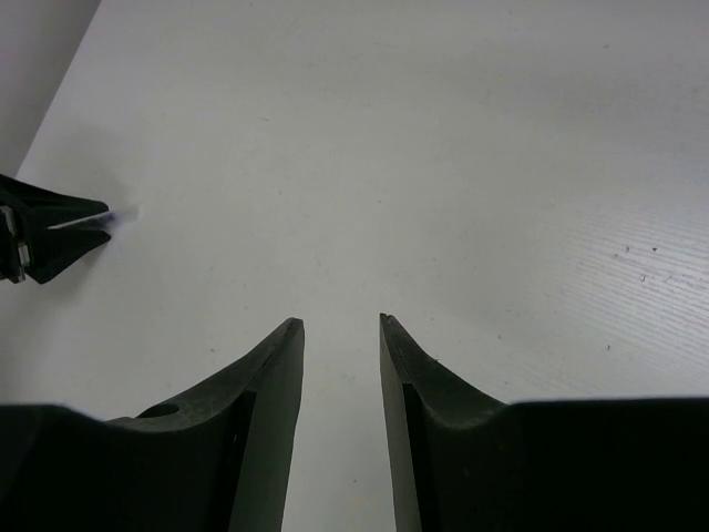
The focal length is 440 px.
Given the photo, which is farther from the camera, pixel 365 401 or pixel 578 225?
pixel 365 401

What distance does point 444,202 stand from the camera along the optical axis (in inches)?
12.23

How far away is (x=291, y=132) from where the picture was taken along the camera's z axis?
390mm

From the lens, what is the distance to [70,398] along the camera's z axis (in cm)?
44.4

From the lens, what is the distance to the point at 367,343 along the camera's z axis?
31.3 centimetres

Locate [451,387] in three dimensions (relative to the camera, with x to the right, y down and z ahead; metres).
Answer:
(0.018, 0.023, 0.085)

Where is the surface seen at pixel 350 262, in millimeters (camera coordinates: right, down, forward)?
(-5, -5, 334)

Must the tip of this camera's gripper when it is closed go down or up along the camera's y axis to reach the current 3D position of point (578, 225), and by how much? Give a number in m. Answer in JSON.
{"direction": "up", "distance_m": 0.046}

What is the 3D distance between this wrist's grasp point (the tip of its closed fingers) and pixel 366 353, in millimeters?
168

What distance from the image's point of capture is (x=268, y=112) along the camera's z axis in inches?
16.06

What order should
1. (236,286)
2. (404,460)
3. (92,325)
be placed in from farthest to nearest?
(92,325) > (236,286) > (404,460)

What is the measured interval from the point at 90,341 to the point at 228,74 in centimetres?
31.0

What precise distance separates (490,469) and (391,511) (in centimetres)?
27.9

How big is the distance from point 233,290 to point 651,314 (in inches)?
11.97

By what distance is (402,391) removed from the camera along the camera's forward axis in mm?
84

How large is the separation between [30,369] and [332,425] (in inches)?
15.34

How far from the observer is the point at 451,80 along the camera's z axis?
0.330 metres

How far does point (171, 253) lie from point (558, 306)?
344 mm

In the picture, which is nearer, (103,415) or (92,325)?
(103,415)

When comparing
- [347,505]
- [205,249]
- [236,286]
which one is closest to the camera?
[347,505]

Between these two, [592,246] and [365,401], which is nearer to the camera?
[592,246]

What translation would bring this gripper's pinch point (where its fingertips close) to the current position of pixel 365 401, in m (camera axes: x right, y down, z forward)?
(0.011, 0.073, 0.155)

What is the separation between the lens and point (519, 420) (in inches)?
1.28

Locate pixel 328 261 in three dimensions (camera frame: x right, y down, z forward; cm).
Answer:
(-2.2, -0.6, 34.3)

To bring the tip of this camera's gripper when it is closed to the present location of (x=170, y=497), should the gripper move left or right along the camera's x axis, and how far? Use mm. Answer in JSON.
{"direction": "left", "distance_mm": 17}

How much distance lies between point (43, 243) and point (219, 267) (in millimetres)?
184

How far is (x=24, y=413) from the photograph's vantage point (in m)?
0.034
